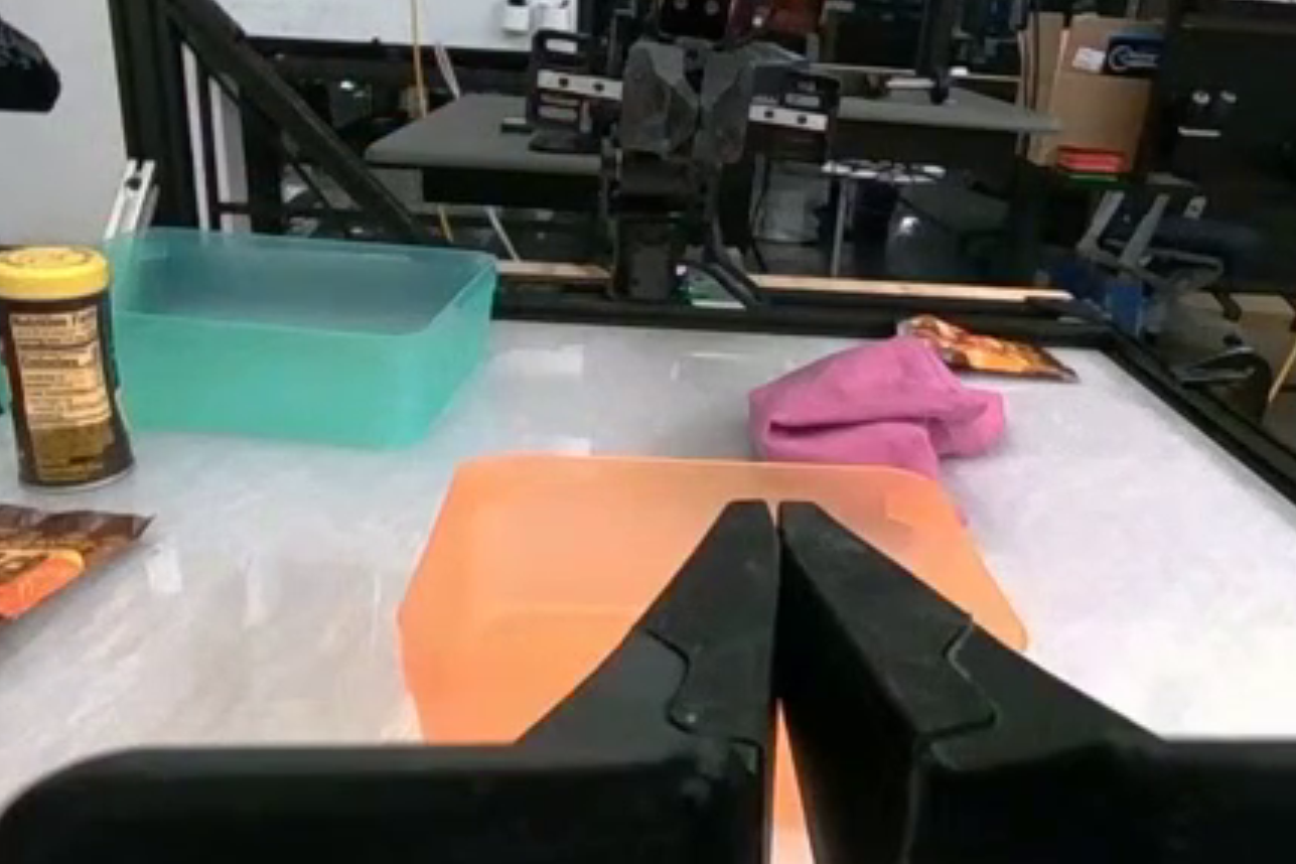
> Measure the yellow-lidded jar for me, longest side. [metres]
0.11
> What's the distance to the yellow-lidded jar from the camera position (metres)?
0.41
